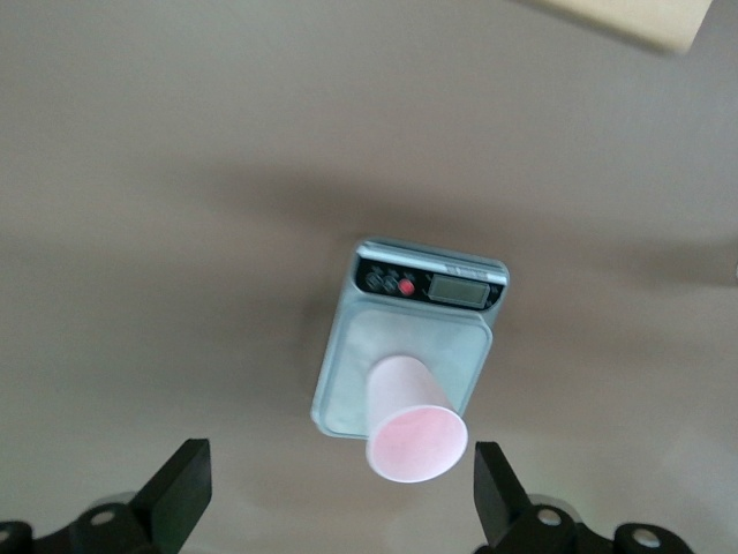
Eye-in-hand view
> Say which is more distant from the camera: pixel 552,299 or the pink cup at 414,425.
Pixel 552,299
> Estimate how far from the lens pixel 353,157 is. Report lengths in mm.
352mm
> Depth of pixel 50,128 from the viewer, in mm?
309mm
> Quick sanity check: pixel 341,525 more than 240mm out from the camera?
Yes
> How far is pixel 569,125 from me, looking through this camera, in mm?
369mm
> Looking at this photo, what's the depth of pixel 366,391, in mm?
410mm
